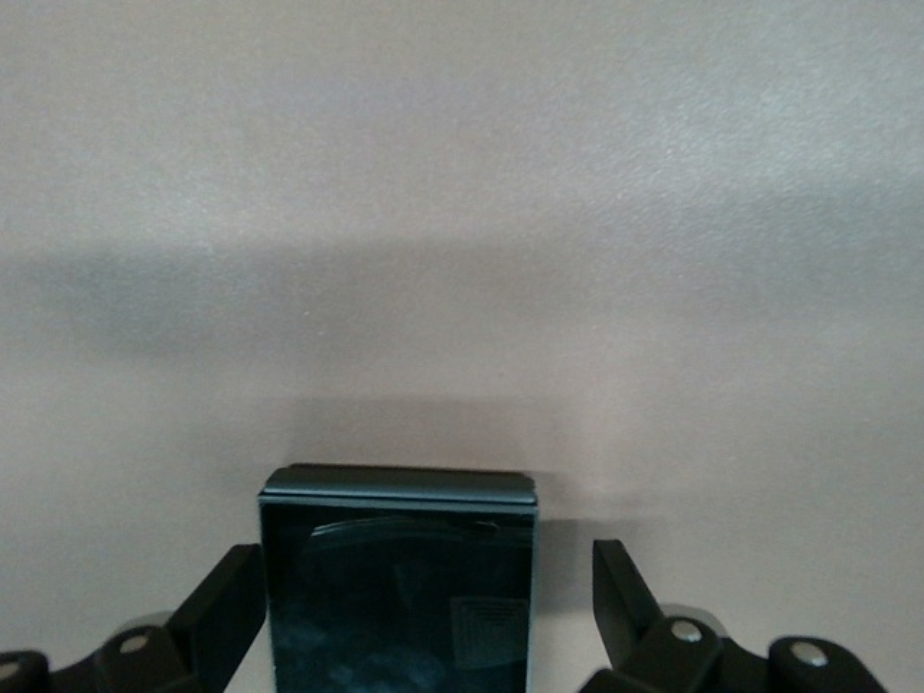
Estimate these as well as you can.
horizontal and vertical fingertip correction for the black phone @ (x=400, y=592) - Left: 6 mm / down: 2 mm.
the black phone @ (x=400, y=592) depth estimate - 146 mm.
